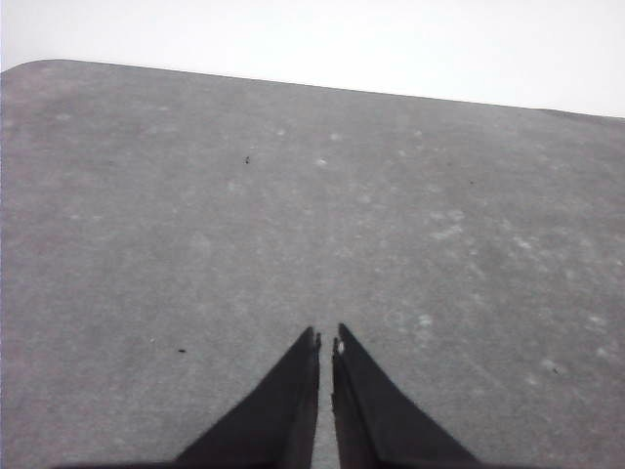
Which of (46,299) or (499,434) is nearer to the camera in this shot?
(499,434)

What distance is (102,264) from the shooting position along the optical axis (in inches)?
11.91

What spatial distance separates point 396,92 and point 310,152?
28.8 centimetres

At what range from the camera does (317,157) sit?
483 mm

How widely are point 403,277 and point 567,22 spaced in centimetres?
55.6

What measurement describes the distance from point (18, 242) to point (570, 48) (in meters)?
0.746

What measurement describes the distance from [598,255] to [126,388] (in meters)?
0.375

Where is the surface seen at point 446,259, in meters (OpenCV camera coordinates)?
(0.097, 0.020, 0.354)

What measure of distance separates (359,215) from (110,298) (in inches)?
8.24

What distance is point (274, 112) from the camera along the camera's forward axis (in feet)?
1.909

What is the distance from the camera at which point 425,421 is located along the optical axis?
80 millimetres

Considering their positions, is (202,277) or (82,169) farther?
(82,169)

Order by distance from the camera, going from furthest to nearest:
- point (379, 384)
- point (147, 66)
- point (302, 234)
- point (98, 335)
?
point (147, 66)
point (302, 234)
point (98, 335)
point (379, 384)

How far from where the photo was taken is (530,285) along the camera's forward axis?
338 mm

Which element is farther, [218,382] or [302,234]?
[302,234]

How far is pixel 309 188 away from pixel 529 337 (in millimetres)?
229

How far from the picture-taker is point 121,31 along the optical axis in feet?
2.135

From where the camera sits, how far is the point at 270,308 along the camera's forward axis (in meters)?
0.287

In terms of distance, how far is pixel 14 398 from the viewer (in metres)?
0.215

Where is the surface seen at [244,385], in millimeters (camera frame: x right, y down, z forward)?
(-43, 81, 237)

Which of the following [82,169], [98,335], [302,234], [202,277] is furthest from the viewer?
[82,169]

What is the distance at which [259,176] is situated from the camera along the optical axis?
1.418ft

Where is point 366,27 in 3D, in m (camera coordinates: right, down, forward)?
(0.061, -0.302, 0.653)
